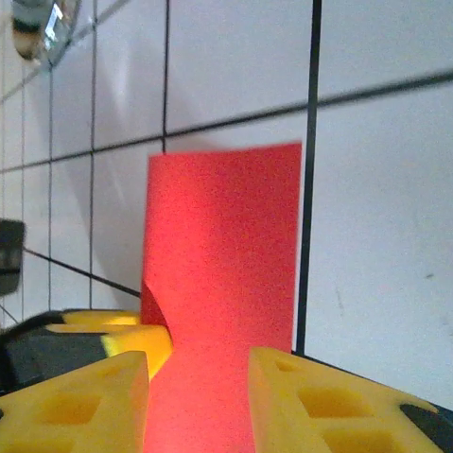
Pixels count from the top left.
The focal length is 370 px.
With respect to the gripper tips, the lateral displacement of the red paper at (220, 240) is 1.4 cm to the right.
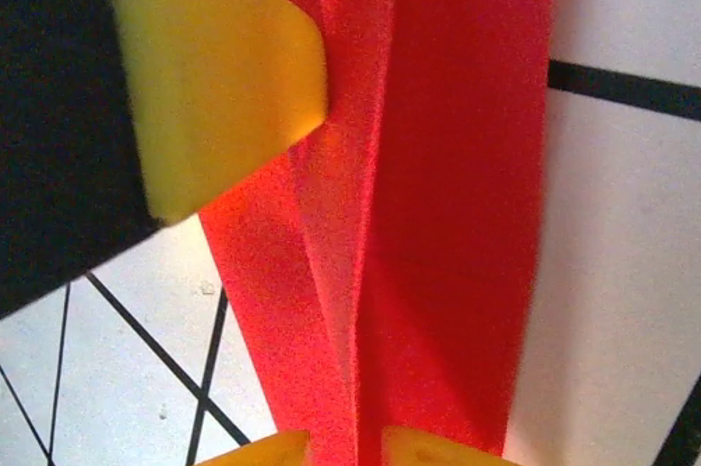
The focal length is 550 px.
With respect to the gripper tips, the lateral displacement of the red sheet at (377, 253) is 0.6 cm to the right.
